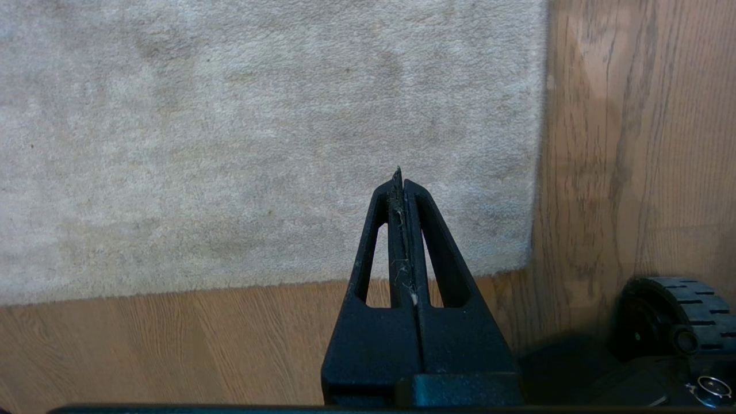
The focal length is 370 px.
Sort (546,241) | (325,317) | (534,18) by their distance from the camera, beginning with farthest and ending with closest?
1. (325,317)
2. (546,241)
3. (534,18)

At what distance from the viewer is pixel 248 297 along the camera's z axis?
55.7 cm

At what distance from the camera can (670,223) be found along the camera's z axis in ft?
1.57

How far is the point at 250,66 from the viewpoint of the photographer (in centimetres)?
42.9

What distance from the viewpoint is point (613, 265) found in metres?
0.51

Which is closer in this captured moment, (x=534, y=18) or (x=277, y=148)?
(x=534, y=18)

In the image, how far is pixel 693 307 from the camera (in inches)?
16.06

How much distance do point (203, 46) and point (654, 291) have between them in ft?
2.01

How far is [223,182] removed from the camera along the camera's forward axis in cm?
48.3

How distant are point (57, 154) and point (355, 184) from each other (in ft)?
1.32

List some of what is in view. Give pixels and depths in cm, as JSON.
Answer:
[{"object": "rug", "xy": [259, 144], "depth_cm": 46.1}]

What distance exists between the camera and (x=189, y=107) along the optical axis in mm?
450

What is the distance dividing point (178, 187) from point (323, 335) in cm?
30.1

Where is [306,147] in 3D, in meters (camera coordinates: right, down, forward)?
(-0.077, -0.082, 0.459)

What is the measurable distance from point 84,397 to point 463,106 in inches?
31.61

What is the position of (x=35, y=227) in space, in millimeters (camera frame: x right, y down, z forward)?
(-492, 21, 543)

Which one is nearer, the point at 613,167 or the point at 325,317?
the point at 613,167

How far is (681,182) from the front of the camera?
0.46 m
